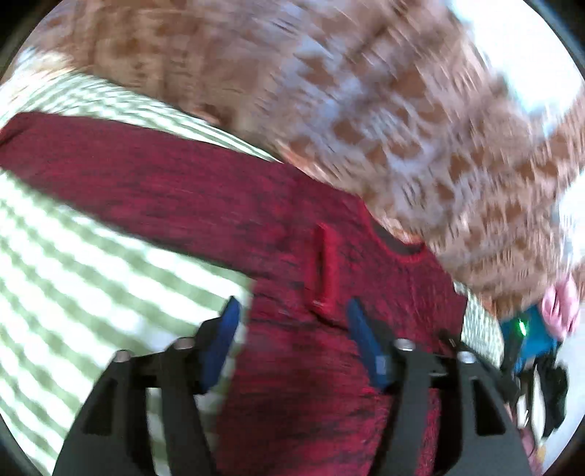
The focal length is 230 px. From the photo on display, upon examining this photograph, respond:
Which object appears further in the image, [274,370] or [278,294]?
[278,294]

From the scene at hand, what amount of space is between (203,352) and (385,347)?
2.75 inches

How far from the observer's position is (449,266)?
0.405 m

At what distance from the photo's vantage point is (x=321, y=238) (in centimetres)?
24.5

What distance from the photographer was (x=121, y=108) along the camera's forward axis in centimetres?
21.8

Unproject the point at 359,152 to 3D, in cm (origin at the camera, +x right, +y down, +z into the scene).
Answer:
(11.2, -15.2, 33.8)

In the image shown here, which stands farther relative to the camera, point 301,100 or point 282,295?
point 301,100

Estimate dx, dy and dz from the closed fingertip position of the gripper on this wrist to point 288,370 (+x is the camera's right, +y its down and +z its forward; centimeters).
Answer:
(-0.2, 5.5, 1.3)

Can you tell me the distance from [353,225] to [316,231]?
76 mm

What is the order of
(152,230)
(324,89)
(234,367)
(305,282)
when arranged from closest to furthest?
(234,367)
(152,230)
(305,282)
(324,89)

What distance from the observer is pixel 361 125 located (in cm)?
30.5

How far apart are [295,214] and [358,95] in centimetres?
21.0

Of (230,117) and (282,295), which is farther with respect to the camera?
(230,117)

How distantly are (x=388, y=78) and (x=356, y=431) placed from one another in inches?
16.50

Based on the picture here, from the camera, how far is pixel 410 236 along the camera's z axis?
448 mm

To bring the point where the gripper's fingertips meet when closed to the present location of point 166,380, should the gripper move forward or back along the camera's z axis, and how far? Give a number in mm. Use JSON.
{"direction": "back", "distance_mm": 78}

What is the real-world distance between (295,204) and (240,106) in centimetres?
18.8

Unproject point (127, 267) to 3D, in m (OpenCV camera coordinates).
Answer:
(-0.123, 0.016, 0.135)

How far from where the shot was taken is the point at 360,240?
29.0 centimetres

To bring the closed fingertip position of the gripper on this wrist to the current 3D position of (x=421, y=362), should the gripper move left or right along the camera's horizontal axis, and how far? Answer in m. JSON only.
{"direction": "right", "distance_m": 0.049}

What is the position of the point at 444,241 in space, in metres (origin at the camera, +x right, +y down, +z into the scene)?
(0.323, -0.008, 0.400)

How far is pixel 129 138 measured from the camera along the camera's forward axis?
18.7 centimetres

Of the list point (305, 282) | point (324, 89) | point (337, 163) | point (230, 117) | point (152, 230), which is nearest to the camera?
point (152, 230)

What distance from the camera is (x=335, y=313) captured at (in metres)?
0.192

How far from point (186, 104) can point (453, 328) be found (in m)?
0.566

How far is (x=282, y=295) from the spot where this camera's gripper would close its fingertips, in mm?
53

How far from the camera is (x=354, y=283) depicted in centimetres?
23.4
